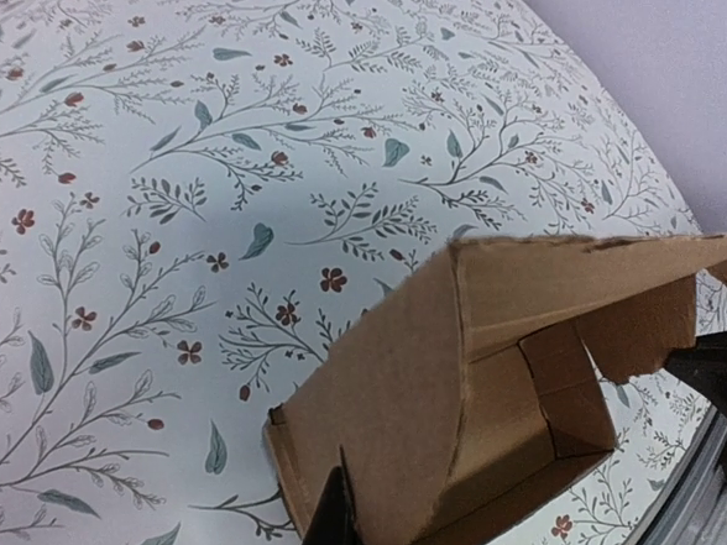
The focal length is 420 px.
Question: How much distance lies between the spot at pixel (218, 359) and the spot at pixel (487, 394), point to point?
1. 341 millimeters
2. 158 millimeters
3. 232 millimeters
4. 501 millimeters
Answer: 2

Question: Do you think the spot at pixel (218, 359) or the spot at pixel (648, 533) is closer to the camera?
1. the spot at pixel (218, 359)
2. the spot at pixel (648, 533)
Answer: 1

Question: Tell me which of the spot at pixel (99, 384) and the spot at pixel (242, 92) sits nearer to the lens.
1. the spot at pixel (99, 384)
2. the spot at pixel (242, 92)
Answer: 1

Question: Estimate the extra distance from the camera to the spot at pixel (487, 394) compared with the spot at pixel (144, 297).
1. 20 millimeters
2. 12 millimeters
3. 7 millimeters
4. 34 millimeters
Answer: 4

Question: Is it more than 270 millimeters from the camera to the spot at pixel (650, 82)?
1. Yes
2. No
Answer: 1

Question: How distant is the spot at pixel (648, 533) from the spot at pixel (99, 384)?
1. 609 millimeters
2. 910 millimeters
3. 1359 millimeters
4. 407 millimeters
Answer: 4

